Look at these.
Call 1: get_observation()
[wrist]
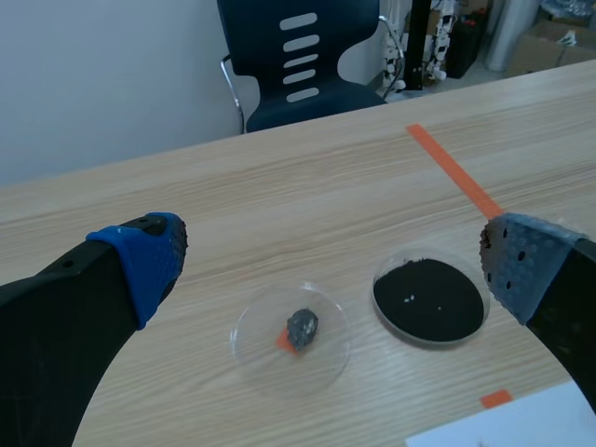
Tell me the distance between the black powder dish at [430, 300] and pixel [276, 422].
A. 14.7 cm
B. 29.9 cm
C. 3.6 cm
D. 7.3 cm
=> A
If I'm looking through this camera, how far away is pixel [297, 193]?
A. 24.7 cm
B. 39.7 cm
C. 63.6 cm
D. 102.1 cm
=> B
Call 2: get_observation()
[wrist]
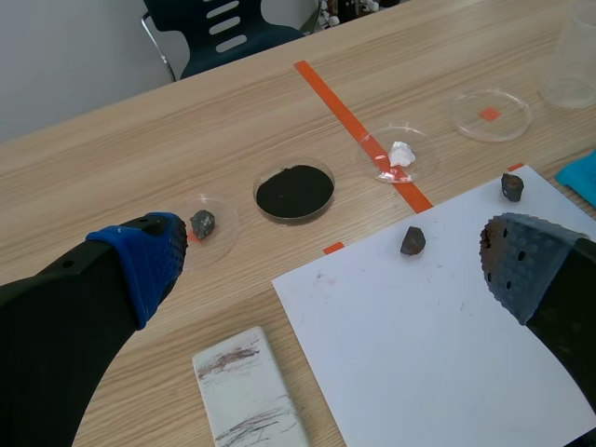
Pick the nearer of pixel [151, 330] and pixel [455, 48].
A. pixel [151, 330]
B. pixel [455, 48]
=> A
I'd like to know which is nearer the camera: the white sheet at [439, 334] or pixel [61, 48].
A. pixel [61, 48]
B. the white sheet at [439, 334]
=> B
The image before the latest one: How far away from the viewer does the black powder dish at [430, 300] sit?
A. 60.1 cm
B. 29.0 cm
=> B
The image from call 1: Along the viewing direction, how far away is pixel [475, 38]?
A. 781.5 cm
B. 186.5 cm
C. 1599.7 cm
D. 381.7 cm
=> B
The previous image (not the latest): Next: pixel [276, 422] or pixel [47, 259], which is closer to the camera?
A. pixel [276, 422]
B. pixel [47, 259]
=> A
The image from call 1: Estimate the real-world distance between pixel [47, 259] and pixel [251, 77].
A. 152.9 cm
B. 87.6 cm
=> B
